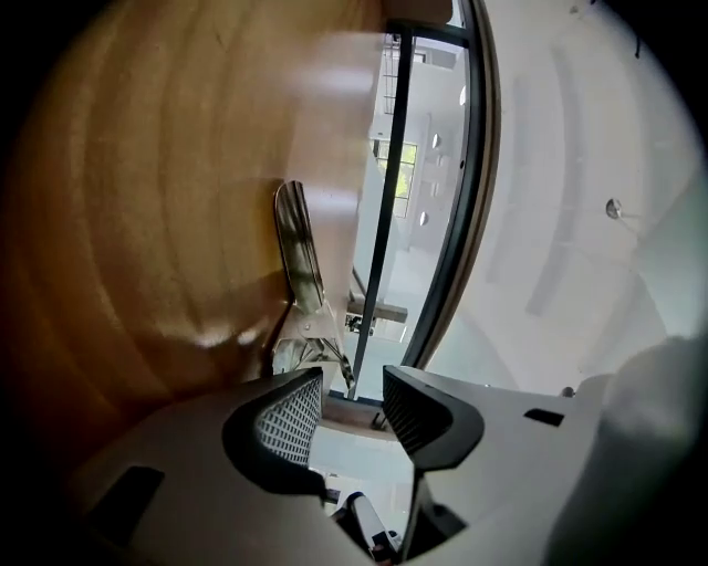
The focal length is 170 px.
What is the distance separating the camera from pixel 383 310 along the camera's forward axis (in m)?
2.03

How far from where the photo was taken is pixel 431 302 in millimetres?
441

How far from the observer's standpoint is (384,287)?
7.290ft

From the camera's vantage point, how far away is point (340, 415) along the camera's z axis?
0.84m

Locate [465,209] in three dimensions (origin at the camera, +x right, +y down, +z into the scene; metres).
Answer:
(0.260, -0.181, 0.332)

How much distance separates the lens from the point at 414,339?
507 mm

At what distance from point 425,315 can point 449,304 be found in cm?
7.8

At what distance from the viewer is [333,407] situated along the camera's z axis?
0.87 m

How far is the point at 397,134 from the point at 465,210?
0.25 meters

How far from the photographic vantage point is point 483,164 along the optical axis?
277 millimetres

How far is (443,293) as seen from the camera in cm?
41.8

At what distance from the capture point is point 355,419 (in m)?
0.83

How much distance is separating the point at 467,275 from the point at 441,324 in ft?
0.52

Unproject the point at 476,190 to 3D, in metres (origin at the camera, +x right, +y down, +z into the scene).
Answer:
(0.281, -0.222, 0.306)

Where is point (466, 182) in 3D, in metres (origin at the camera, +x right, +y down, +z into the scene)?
(0.260, -0.242, 0.312)

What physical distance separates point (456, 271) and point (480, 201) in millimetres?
181
